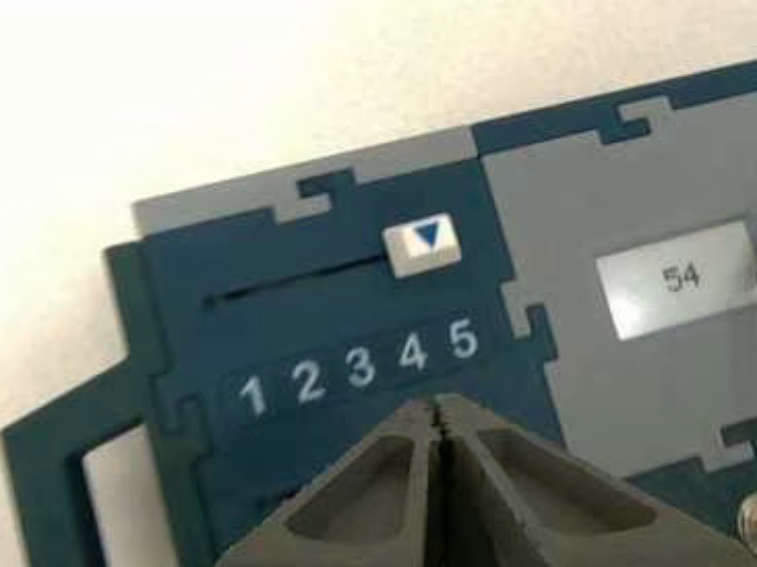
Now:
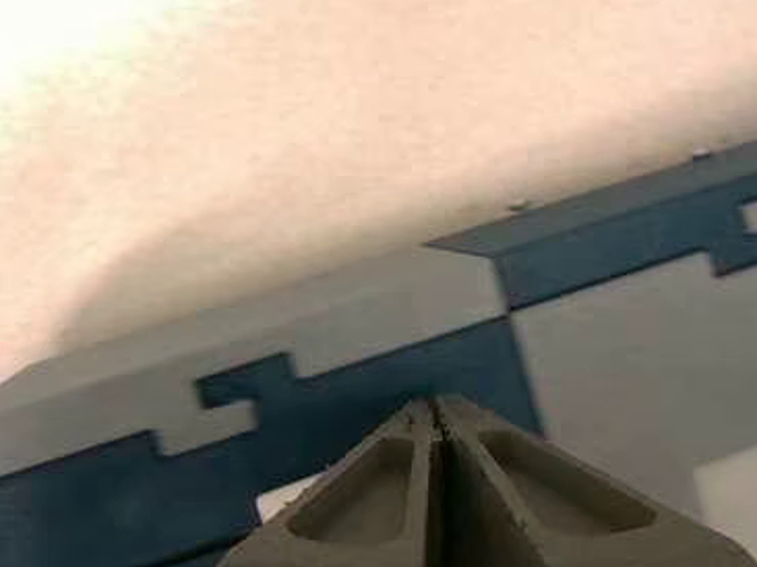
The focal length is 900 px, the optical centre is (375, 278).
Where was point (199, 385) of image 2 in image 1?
[299, 184]
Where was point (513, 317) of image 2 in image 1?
[483, 158]
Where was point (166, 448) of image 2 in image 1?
[278, 218]
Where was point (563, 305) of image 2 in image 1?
[513, 153]
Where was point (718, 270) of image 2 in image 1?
[604, 140]
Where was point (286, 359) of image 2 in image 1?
[350, 172]
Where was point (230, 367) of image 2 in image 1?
[318, 175]
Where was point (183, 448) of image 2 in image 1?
[288, 218]
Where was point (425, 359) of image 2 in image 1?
[430, 179]
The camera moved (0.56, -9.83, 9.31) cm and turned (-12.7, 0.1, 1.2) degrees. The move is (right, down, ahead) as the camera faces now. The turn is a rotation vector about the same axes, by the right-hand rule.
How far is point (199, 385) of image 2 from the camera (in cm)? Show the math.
Match in image 1: (299, 184)
Lens distortion: small
Without the rotation = (299, 184) rotated by (12.7, -0.1, -1.2) degrees = (289, -24)
Parallax in y = -24 - 385 = -409 px
Pixels from centre = -24 - 278 = -302 px
Depth = (focal length * move down - pixels from centre * move ahead) / parallax = (900 * (-9.83) - (-302) * 9.31) / (-409) = (-8847 - (-2811.62)) / (-409) = -6035.38 / (-409) = 14.8 cm
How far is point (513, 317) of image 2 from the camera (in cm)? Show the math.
Match in image 1: (483, 158)
Lens distortion: small
Without the rotation = (483, 158) rotated by (12.7, -0.1, -1.2) degrees = (483, -57)
Parallax in y = -57 - 317 = -374 px
Pixels from centre = -57 - 278 = -335 px
Depth = (focal length * move down - pixels from centre * move ahead) / parallax = (900 * (-9.83) - (-335) * 9.31) / (-374) = (-8847 - (-3118.85)) / (-374) = -5728.15 / (-374) = 15.3 cm
